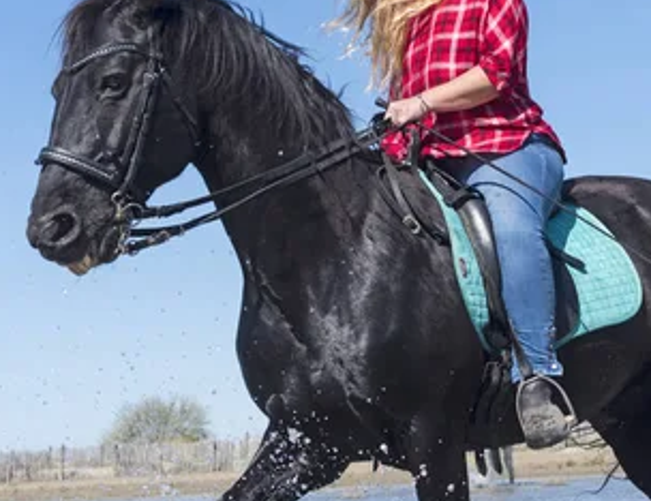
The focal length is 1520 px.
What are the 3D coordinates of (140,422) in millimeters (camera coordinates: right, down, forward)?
(-7188, 6695, 59126)

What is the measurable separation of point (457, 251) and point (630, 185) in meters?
1.83

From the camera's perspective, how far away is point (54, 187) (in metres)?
5.47

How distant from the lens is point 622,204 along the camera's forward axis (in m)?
7.48

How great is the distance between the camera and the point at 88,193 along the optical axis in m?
5.48

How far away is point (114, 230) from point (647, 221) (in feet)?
10.0

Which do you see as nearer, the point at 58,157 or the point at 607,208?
the point at 58,157

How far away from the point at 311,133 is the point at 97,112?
3.24 feet

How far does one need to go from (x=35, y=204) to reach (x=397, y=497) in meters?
24.2

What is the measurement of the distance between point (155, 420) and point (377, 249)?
177 feet

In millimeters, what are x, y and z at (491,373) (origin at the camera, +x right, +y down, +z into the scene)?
(694, 515, 6325)

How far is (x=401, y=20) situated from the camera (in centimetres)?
673

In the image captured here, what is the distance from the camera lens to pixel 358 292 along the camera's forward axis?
594 cm

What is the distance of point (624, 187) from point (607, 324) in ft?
3.71

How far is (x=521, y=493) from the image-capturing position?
27898 mm

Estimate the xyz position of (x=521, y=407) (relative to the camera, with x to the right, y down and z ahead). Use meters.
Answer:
(0.81, 0.65, 6.24)

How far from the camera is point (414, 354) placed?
234 inches

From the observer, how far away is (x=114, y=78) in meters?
5.68

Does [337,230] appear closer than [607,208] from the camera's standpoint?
Yes

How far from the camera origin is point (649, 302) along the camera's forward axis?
7.19 m
